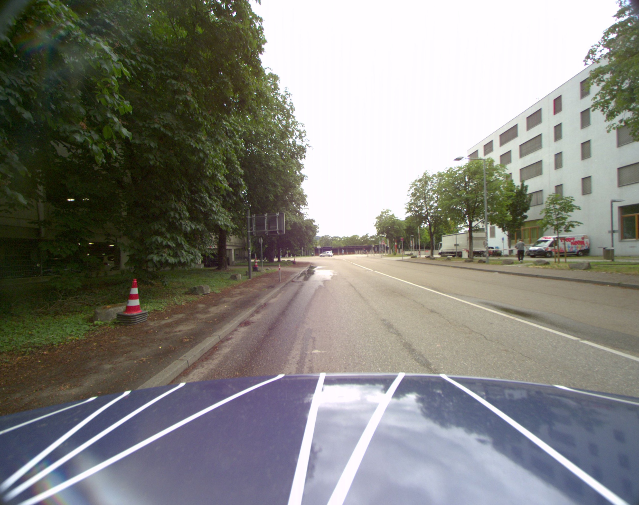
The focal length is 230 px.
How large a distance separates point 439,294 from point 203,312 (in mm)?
7879

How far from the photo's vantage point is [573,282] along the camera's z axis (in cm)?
924

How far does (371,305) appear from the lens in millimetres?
7330

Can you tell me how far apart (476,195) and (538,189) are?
19.6m

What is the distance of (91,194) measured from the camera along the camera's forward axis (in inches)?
240

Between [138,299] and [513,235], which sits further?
[513,235]

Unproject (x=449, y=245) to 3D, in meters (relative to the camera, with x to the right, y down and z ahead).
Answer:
(19.64, -1.03, 34.82)

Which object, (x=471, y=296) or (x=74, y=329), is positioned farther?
(x=471, y=296)

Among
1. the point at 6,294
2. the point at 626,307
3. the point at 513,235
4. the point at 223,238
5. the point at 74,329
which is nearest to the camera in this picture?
the point at 74,329

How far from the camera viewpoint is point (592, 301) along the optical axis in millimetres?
6478

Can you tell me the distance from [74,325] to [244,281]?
8.22 m

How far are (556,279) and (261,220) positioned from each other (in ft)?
49.0

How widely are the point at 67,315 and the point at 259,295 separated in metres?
5.19

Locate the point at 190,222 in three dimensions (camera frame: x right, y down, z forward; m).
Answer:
(-4.51, -1.06, 8.30)

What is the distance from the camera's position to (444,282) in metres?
11.4

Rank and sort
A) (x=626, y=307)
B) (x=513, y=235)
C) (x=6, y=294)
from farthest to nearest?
(x=513, y=235), (x=6, y=294), (x=626, y=307)

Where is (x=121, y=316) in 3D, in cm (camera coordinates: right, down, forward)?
(-414, 133, 495)

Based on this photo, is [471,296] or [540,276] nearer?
[471,296]

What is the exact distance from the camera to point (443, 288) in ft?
31.9

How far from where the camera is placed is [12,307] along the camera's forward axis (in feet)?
20.7

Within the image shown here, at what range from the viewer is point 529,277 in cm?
1120

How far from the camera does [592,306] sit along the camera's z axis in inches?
239

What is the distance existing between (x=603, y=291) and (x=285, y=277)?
14852mm
